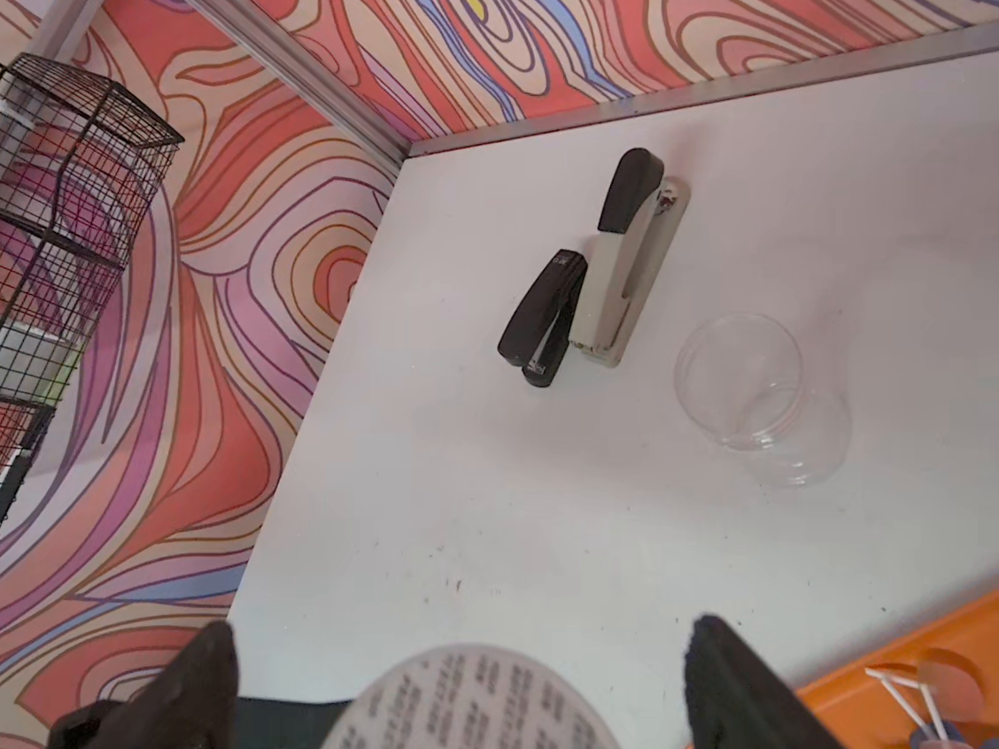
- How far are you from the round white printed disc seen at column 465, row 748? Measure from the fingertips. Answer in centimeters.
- 1.2 centimetres
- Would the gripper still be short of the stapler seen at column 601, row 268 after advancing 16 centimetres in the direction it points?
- Yes
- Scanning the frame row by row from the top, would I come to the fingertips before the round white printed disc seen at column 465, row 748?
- Yes
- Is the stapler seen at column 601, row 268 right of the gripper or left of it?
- Right
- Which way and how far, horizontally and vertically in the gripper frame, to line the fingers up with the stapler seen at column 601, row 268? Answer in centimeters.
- 9.8 centimetres to the right, then 8.5 centimetres down
